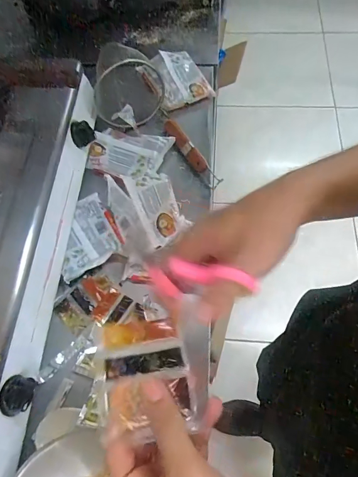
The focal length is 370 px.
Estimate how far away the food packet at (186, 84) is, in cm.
77.2
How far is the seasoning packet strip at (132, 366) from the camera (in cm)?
27.0
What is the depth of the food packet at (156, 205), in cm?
57.7
